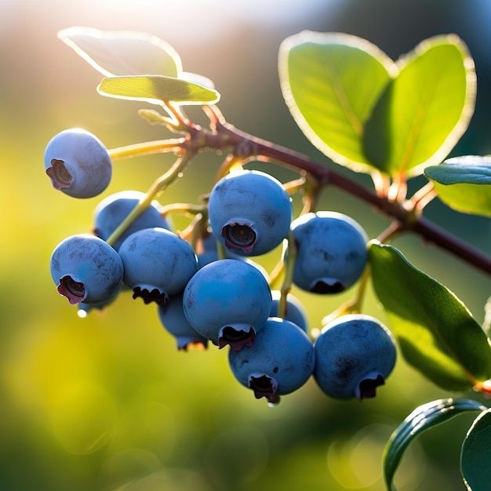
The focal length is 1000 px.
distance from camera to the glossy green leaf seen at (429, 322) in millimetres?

178

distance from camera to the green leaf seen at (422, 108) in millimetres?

201

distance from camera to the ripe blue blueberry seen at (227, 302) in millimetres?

157

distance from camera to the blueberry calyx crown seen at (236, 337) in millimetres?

161

